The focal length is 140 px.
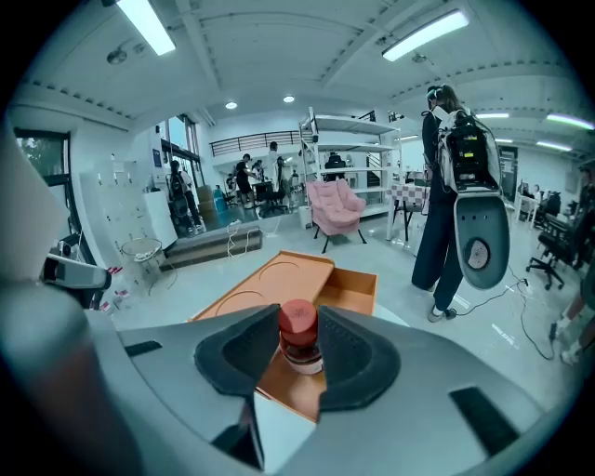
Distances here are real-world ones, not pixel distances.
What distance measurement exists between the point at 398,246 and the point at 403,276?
2.048ft

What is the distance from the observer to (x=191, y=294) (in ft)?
4.45

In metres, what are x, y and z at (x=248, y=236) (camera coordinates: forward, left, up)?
(2.407, 0.878, 0.004)

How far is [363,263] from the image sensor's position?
1.49m

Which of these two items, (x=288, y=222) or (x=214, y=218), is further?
(x=214, y=218)

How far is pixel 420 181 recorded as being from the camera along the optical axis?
1.33 m

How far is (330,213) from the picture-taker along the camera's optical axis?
5.532 feet

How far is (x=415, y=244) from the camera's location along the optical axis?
64.80 inches

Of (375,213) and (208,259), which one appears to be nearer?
(208,259)

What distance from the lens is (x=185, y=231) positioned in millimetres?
2978

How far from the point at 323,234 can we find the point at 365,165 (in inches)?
173.96

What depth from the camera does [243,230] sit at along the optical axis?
2.57 m

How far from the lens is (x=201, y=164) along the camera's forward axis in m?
5.80

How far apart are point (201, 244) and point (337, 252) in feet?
7.44

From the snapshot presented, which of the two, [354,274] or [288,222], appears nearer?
[354,274]

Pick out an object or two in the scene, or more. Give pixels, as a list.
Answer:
- small bottle [299, 326]

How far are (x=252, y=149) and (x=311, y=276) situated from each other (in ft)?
27.84

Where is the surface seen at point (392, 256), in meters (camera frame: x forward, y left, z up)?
(1.510, -1.141, -0.233)
